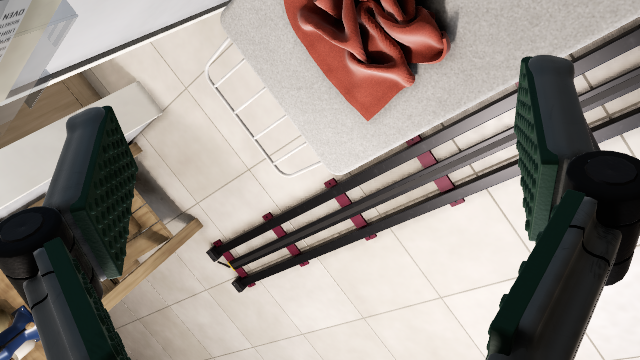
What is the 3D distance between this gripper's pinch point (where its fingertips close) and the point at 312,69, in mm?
790

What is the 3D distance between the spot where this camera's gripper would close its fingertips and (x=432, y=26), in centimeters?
65.7

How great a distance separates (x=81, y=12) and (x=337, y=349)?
7.576 feet

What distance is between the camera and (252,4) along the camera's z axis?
91.8 cm

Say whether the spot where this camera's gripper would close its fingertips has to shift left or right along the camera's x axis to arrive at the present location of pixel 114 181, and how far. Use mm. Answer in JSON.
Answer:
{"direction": "left", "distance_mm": 54}

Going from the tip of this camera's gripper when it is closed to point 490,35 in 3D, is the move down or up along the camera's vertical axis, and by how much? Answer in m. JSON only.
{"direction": "up", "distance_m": 0.190}

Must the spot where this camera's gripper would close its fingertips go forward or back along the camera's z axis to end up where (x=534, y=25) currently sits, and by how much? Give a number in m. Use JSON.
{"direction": "forward", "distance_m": 0.564}

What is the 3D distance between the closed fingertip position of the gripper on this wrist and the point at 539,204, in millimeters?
68

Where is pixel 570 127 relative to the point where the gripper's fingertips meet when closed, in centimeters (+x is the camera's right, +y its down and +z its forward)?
(5.7, 0.5, -4.0)

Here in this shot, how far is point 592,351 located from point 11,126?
2.576m

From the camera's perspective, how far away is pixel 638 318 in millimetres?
1863

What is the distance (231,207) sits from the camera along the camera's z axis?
261.4cm

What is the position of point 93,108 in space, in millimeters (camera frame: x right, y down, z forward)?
(-67, -21, 155)

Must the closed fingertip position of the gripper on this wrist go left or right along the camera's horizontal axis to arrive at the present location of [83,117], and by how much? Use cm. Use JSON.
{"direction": "left", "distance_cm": 6.6}

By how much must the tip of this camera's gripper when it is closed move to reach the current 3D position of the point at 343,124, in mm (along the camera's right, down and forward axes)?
(44, -84, 797)

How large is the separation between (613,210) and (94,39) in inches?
42.10

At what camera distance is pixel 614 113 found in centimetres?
156.2

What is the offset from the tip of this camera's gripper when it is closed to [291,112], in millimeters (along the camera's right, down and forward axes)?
(-52, -111, 840)

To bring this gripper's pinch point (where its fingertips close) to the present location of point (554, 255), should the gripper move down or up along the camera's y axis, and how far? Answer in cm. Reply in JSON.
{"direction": "down", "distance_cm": 3.0}

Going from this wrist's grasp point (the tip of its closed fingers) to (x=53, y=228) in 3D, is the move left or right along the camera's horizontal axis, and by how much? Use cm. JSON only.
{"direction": "left", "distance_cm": 5.6}
